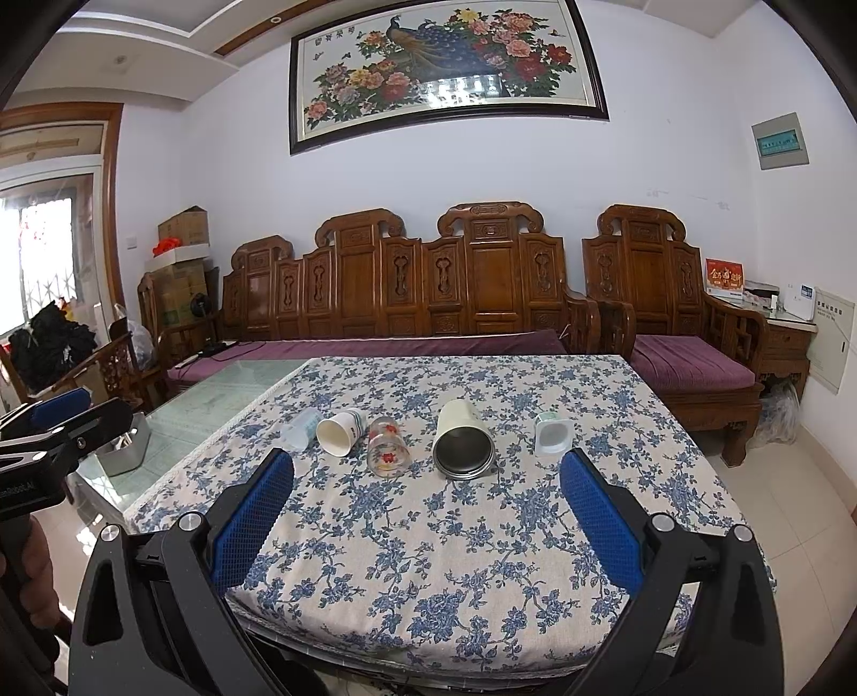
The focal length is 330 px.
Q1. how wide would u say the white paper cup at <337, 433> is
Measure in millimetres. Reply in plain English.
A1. For the white paper cup at <337, 433>, the width is 62 millimetres.

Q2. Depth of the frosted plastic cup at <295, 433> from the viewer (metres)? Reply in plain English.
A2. The depth of the frosted plastic cup at <295, 433> is 0.564 metres.

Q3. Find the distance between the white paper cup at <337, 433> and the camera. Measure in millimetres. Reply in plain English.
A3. The white paper cup at <337, 433> is at a depth of 538 millimetres.

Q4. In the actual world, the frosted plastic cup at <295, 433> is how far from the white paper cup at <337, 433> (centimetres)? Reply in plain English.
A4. As the crow flies, the frosted plastic cup at <295, 433> to the white paper cup at <337, 433> is 9.3 centimetres.

